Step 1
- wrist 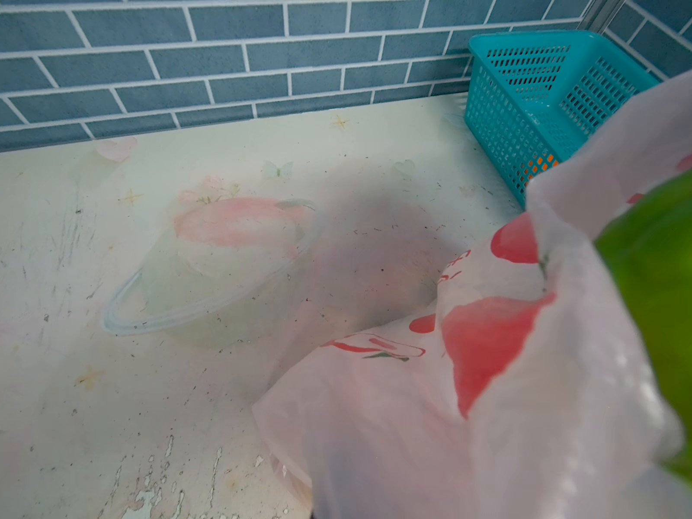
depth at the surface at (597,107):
52cm
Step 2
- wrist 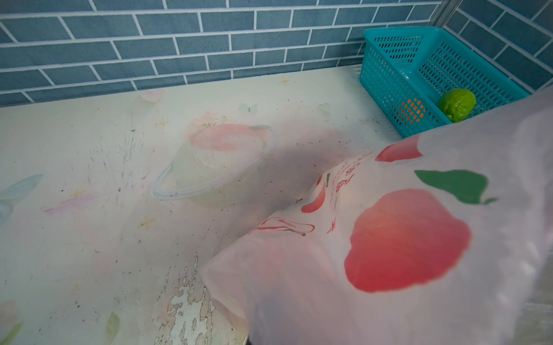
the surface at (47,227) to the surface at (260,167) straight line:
36cm
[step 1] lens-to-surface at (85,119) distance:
44cm
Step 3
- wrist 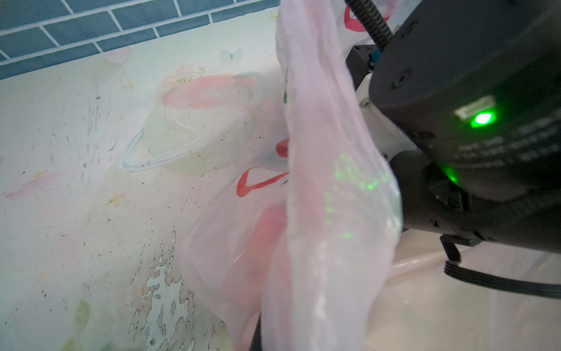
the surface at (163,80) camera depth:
37cm
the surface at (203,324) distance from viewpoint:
22cm
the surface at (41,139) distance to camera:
33cm
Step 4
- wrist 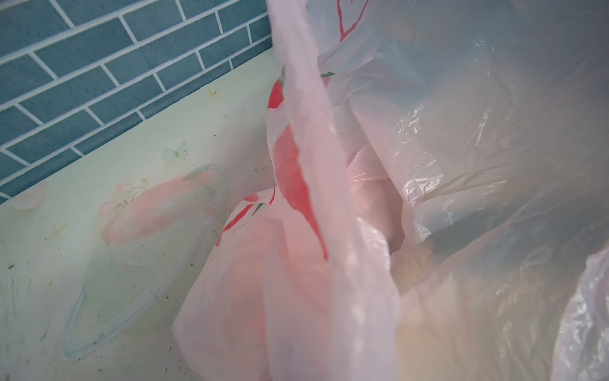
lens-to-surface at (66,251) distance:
29cm
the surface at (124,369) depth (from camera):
23cm
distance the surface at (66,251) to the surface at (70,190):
10cm
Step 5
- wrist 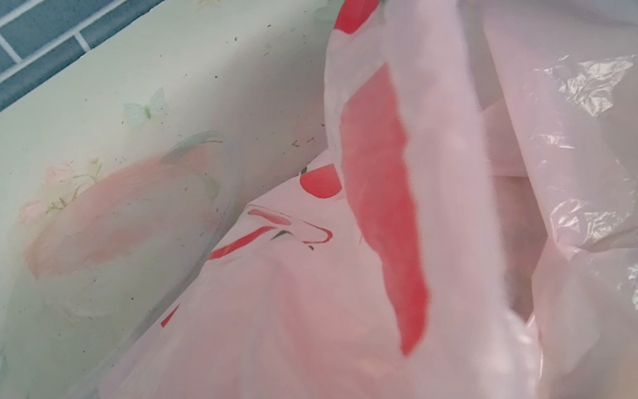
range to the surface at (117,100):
39cm
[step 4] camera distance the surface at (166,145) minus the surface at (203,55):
-7cm
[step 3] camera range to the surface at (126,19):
40cm
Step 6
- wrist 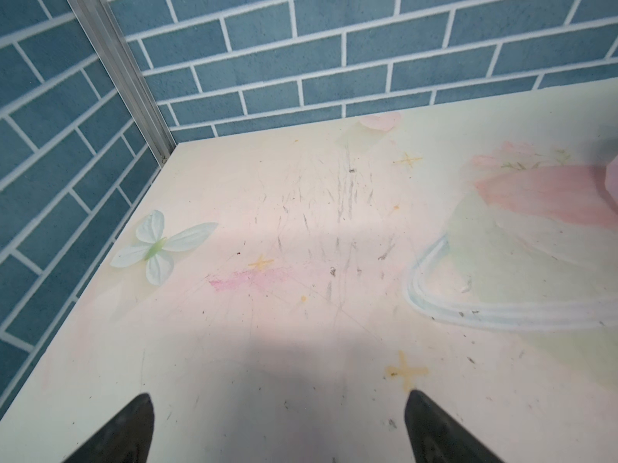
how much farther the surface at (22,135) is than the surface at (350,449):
11cm
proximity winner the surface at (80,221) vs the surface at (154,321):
The surface at (154,321)
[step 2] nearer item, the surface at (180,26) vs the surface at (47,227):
The surface at (47,227)
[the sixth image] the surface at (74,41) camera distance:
31cm
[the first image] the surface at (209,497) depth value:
24cm
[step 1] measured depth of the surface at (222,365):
30cm
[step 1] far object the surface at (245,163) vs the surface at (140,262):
The surface at (245,163)
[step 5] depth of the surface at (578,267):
23cm
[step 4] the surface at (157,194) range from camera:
32cm
